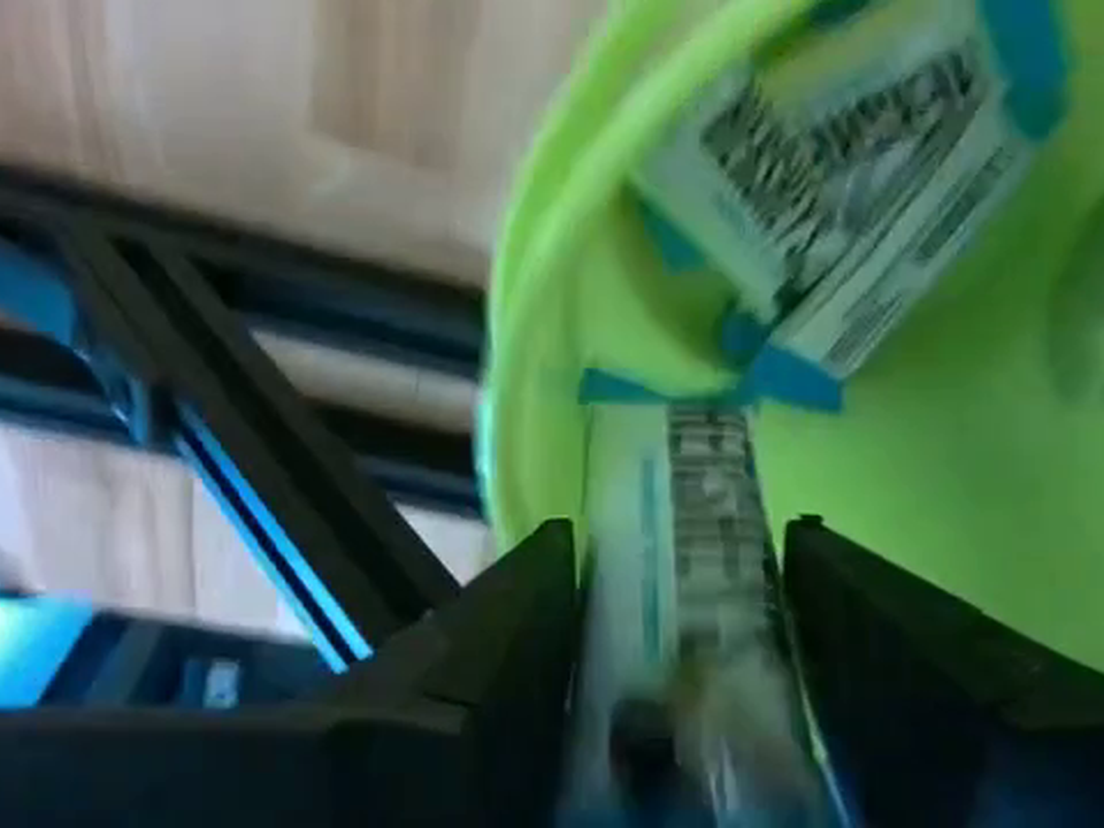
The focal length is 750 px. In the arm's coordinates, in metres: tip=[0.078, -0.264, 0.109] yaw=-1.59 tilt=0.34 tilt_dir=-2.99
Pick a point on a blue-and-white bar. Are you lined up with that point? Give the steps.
Blue-and-white bar: pixel (681, 518)
Going straight down, the gripper lands at: (627, 227)
Error right in the image: about -0.001 m
Error up in the image: about 0.010 m, after correcting for the viewing angle (in raw pixels, the point is below the landing spot)
Image right, in the arm's axes = (cos(yaw), sin(yaw)) = (cos(-1.59), sin(-1.59)) = (-0.019, -1.000)
Image up, in the arm's axes = (-sin(yaw), cos(yaw)) = (1.000, -0.019)
Move = error right * image right + error up * image up = -0.001 * (-0.019, -1.000) + 0.010 * (1.000, -0.019) = (0.010, 0.001) m
New position = tip + move = (0.078, -0.264) + (0.010, 0.001) = (0.088, -0.263) m
Distance to move = sqrt(0.010^2 + 0.001^2) = 0.010 m
Lined up (within 0.02 m)? 0.010 < 0.02, so yes
